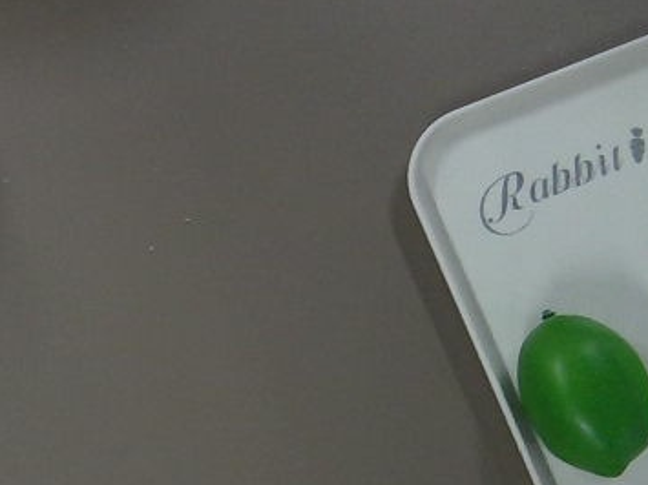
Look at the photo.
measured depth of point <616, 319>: 40.5 cm
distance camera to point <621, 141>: 42.1 cm
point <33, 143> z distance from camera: 41.2 cm
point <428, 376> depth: 39.8 cm
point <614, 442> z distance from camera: 35.2 cm
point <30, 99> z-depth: 41.6 cm
